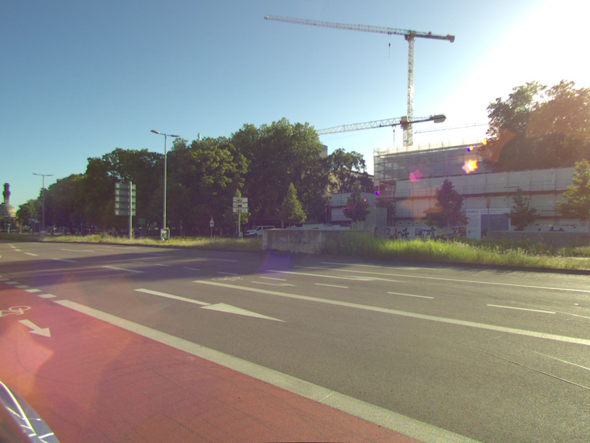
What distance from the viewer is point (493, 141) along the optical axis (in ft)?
191

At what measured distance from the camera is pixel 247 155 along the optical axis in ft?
235

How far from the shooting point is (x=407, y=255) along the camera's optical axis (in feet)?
44.5

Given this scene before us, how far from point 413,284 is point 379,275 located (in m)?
1.62

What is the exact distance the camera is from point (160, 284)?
31.8 ft

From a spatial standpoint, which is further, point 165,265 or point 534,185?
point 534,185

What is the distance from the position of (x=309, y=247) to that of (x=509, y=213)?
33.3 m

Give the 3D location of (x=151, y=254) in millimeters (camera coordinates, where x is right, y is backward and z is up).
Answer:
(-7595, -19829, -1732)

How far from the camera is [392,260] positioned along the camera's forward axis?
540 inches

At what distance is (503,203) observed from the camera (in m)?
44.4

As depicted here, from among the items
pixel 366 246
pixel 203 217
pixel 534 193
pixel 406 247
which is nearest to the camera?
pixel 406 247

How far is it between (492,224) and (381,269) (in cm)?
3827

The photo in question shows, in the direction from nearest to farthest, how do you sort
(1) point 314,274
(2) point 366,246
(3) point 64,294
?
(3) point 64,294
(1) point 314,274
(2) point 366,246

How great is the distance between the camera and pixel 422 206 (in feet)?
168

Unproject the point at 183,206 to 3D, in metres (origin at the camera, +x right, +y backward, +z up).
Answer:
(-18.17, -60.68, 2.40)

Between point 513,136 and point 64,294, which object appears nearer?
point 64,294

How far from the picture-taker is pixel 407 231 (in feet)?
167

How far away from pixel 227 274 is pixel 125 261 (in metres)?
7.68

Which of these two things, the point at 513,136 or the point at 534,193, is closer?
the point at 534,193

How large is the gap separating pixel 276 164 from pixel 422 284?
222 ft

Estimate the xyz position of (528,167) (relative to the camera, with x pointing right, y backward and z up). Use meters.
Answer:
(32.20, -49.54, 7.29)

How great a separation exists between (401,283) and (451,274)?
7.43ft

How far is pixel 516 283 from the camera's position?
834 centimetres
